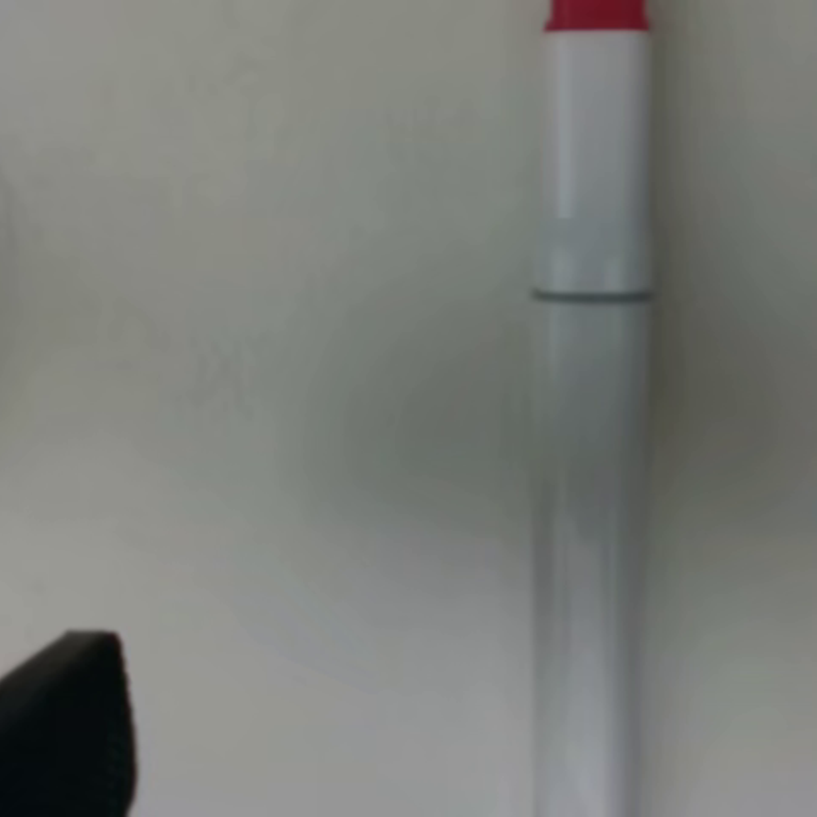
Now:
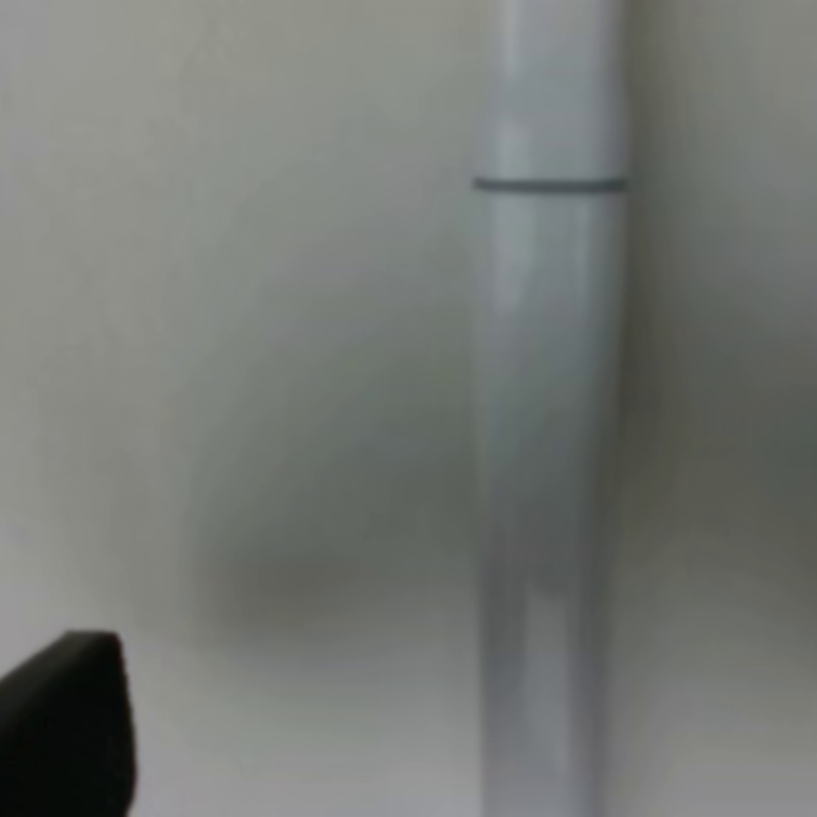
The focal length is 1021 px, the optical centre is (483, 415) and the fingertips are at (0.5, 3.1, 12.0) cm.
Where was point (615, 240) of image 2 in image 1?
[642, 337]
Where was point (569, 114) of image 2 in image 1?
[606, 244]
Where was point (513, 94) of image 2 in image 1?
[562, 229]
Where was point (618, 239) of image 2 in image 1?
[645, 335]
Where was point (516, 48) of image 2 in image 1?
[566, 196]
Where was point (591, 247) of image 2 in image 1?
[624, 343]
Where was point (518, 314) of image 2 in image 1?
[566, 393]
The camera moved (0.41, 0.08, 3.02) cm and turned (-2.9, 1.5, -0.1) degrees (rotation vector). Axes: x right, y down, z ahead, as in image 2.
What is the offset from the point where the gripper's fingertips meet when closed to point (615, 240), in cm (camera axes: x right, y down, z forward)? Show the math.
In image 1: (642, 337)
Lens distortion: small
Without the rotation = (642, 337) rotated by (2.9, -1.5, 0.1) degrees = (616, 285)
Shift in y = 285 - 240 = 45 px
Pixels from centre = 285 - 415 = -130 px
Depth = (focal length * move down - pixels from centre * move ahead) / shift = (1021 * 0.08 - (-130) * 3.02) / 45 = (81.68 - (-392.6)) / 45 = 474.28 / 45 = 10.5 cm
Right of the camera = (x - centre x) * depth / focal length = (615 - 483) * 10.5 / 1021 = 1.4 cm
Down from the camera = (y - centre y) * depth / focal length = (240 - 415) * 10.5 / 1021 = -1.8 cm
From the fingertips = (right, down, depth) - fingertips = (1.4, -1.8, 10.5) - (0.5, 3.1, 12.0) = (0.9, -4.9, -1.5) cm
Between the fingers? no
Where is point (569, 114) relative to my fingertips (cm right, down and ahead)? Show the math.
In image 1: (606, 244)
Lens distortion: small
Without the rotation = (606, 244) rotated by (2.9, -1.5, 0.1) degrees = (580, 191)
Shift in y = 191 - 114 = 77 px
Pixels from centre = 191 - 415 = -224 px
Depth = (focal length * move down - pixels from centre * move ahead) / shift = (1021 * 0.08 - (-224) * 3.02) / 77 = (81.68 - (-676.48)) / 77 = 758.16 / 77 = 9.8 cm
Right of the camera = (x - centre x) * depth / focal length = (569 - 483) * 9.8 / 1021 = 0.8 cm
Down from the camera = (y - centre y) * depth / focal length = (114 - 415) * 9.8 / 1021 = -2.9 cm
From the fingertips = (right, down, depth) - fingertips = (0.8, -2.9, 9.8) - (0.5, 3.1, 12.0) = (0.3, -6.0, -2.2) cm
Between the fingers? no
